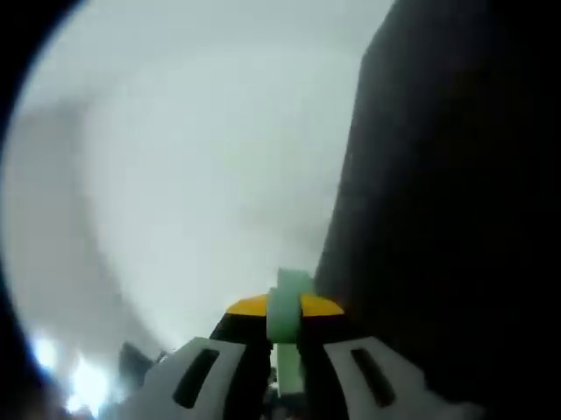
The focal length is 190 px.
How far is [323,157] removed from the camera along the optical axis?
389mm

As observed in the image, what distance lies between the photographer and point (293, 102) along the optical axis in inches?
14.09

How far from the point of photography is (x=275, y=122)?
376 mm

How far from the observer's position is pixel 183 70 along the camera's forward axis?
13.49 inches

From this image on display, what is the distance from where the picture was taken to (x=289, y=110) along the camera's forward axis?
0.365 metres

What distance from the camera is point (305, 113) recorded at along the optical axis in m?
0.363

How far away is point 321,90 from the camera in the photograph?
34.1 cm

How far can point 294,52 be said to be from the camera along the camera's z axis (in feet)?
1.038

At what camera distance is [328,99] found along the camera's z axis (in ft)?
1.138
